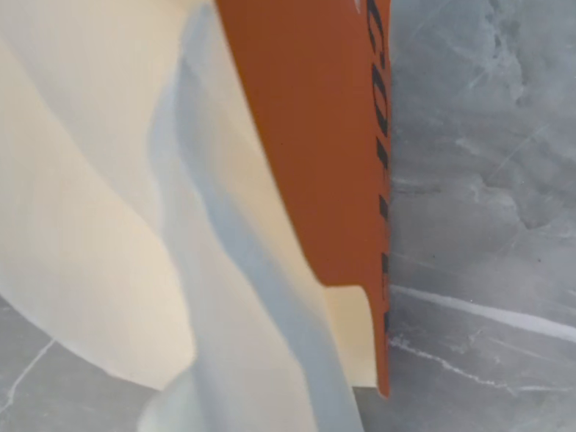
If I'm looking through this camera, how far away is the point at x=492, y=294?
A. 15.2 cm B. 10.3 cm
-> A
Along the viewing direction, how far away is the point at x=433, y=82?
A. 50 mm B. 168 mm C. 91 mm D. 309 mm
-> B
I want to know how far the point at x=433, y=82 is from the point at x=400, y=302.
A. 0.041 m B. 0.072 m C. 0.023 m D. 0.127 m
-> B
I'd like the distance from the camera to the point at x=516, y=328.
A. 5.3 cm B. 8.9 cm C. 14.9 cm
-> C
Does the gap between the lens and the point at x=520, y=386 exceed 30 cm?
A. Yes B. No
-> B
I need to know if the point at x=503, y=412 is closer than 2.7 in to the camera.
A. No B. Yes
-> A
